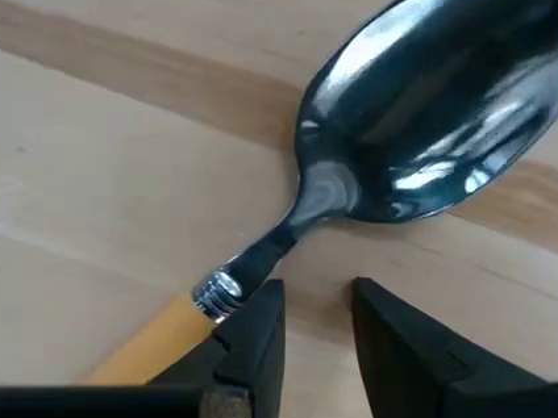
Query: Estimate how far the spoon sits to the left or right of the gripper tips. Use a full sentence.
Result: Taken left-right from the claw, the spoon is located 0.9 in to the right.
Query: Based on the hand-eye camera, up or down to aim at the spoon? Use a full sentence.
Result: For the jaws to point directly at the spoon, the camera frame direction is up.
